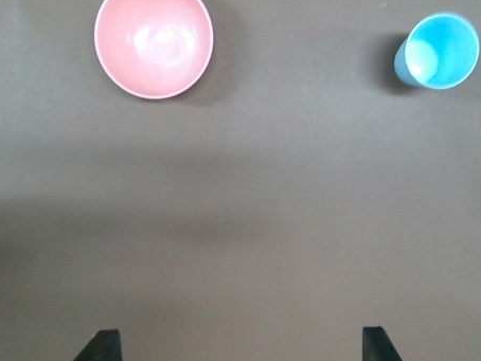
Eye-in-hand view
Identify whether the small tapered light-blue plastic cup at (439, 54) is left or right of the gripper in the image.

right

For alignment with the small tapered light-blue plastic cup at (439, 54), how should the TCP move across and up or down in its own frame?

right: 0.214 meters, up: 0.175 meters

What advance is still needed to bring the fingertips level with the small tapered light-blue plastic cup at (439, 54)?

0.341 meters

